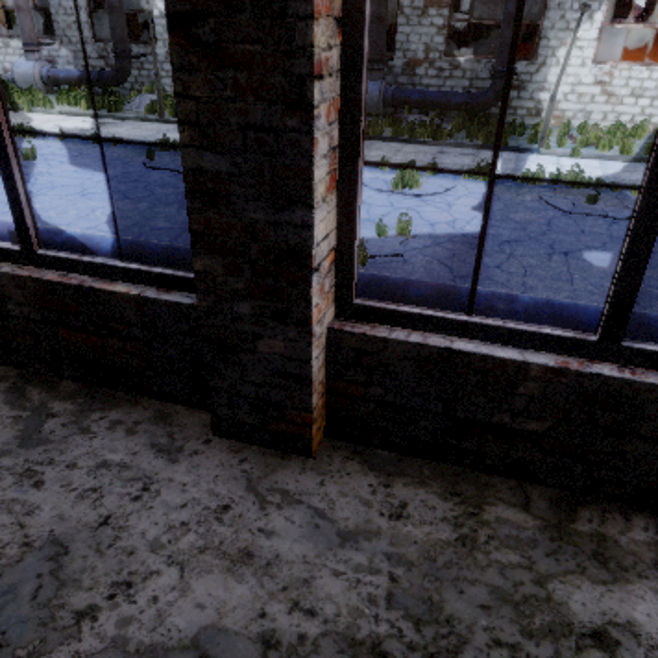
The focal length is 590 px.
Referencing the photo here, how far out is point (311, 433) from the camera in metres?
3.05

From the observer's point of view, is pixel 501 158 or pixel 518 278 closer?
pixel 518 278

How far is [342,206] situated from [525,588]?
6.14 ft

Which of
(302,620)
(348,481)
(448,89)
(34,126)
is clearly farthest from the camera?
(448,89)

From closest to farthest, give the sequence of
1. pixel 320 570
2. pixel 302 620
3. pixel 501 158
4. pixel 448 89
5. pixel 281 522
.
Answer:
pixel 302 620, pixel 320 570, pixel 281 522, pixel 501 158, pixel 448 89

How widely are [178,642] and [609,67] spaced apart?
21065mm

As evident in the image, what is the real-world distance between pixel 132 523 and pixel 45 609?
518mm

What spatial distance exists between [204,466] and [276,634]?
109 centimetres

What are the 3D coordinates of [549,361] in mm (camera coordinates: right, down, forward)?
(1010, 162, 2717)

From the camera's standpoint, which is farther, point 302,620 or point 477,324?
point 477,324

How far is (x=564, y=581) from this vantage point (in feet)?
8.01

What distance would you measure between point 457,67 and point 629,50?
6005 mm

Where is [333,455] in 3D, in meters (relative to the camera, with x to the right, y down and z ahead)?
(0.02, 0.70, 3.16)

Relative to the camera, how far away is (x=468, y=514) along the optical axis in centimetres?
278

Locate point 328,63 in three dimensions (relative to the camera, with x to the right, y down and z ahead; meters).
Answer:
(-0.01, -1.01, 2.42)

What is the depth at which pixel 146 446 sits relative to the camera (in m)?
3.20

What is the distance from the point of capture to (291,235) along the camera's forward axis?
2603mm

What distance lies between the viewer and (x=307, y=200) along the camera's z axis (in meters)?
2.51

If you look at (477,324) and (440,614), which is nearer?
(440,614)

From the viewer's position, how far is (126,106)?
2155 cm

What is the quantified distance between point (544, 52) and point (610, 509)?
19.6 metres

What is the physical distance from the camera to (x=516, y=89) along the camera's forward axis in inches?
786

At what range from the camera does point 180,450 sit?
3173 mm
